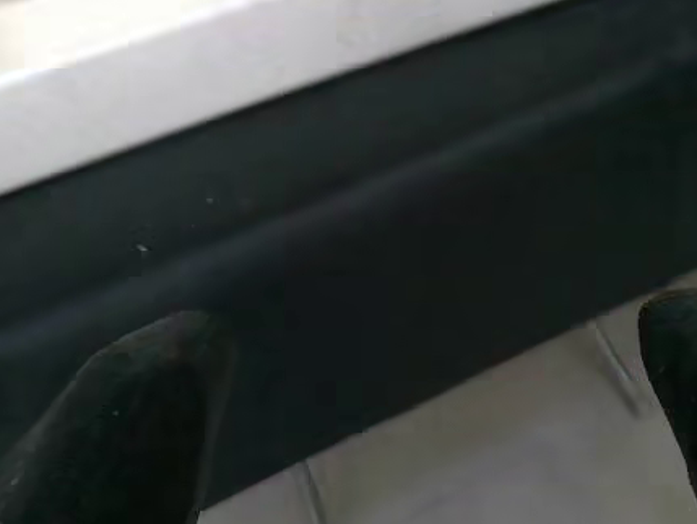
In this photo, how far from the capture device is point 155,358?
0.080 meters

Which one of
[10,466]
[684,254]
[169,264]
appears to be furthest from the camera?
[684,254]

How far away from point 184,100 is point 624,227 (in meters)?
0.155

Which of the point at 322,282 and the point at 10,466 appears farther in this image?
the point at 322,282

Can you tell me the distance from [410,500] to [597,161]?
0.724 metres

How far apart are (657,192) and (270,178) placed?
13.2 cm

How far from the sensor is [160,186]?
205mm

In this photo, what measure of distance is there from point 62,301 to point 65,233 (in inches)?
1.00

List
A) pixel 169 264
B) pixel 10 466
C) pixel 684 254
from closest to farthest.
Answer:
1. pixel 10 466
2. pixel 169 264
3. pixel 684 254

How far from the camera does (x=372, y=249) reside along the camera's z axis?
0.195 meters

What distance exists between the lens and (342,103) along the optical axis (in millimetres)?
214

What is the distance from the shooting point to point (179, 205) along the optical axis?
19.8cm

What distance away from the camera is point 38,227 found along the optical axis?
20.2 centimetres

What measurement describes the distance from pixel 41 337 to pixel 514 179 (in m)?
0.139

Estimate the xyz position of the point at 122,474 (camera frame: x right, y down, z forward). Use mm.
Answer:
(-22, 21, 68)

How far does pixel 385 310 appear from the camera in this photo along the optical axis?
21.1 cm

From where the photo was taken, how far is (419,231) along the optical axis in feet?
0.647

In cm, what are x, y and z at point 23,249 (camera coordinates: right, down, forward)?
(-9.4, -0.4, 19.8)

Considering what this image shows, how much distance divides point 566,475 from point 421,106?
2.435 ft

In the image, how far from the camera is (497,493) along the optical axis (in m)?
0.832

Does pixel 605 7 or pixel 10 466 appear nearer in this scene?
pixel 10 466

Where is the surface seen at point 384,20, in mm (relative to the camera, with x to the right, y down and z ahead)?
(12, -79, 215)
